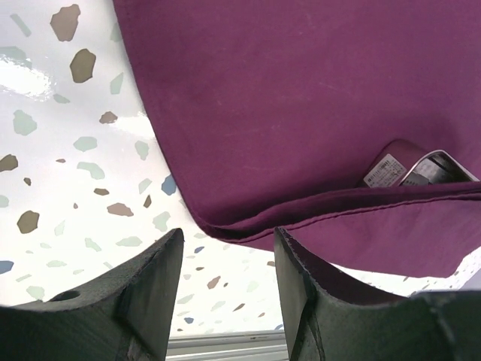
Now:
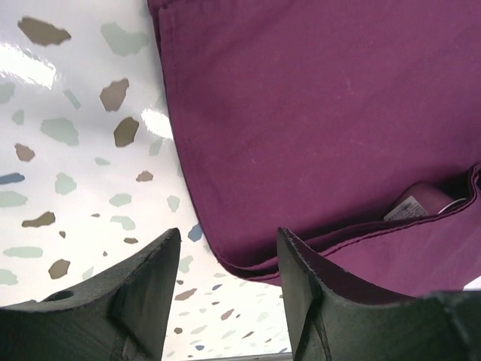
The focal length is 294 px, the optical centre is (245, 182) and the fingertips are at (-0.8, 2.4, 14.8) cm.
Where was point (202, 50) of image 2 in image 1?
out of view
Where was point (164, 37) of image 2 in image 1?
out of view
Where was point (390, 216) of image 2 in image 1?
[369, 177]
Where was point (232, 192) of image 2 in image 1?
[202, 139]
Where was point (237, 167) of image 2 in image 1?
[203, 109]
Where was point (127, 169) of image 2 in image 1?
[89, 109]
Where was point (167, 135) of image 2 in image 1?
[127, 71]
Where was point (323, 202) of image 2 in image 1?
[300, 154]
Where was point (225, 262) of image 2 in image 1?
[205, 223]
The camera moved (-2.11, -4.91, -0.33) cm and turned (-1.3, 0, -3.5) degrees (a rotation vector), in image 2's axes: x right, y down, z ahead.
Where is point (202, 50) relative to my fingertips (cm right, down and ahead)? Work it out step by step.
Match in image 1: out of view, so can't triangulate
Depth ≈ 16.2 cm
Right of the camera = (x − centre x) × depth ÷ focal length = (202 − 245) × 16.2 ÷ 294 = -2.4 cm
Down from the camera = (y − centre y) × depth ÷ focal length = (50 − 182) × 16.2 ÷ 294 = -7.3 cm
Offset = (right, down, depth) − fingertips = (-2.4, -7.3, 16.2) − (-0.8, 2.4, 14.8) = (-1.6, -9.7, 1.4) cm
Between the fingers? no
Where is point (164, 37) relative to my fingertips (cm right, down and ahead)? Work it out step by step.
Match in image 1: out of view, so can't triangulate
Depth ≈ 14.7 cm
Right of the camera = (x − centre x) × depth ÷ focal length = (164 − 245) × 14.7 ÷ 294 = -4.0 cm
Down from the camera = (y − centre y) × depth ÷ focal length = (37 − 182) × 14.7 ÷ 294 = -7.2 cm
Offset = (right, down, depth) − fingertips = (-4.0, -7.2, 14.7) − (-0.8, 2.4, 14.8) = (-3.2, -9.6, -0.1) cm
Between the fingers? no
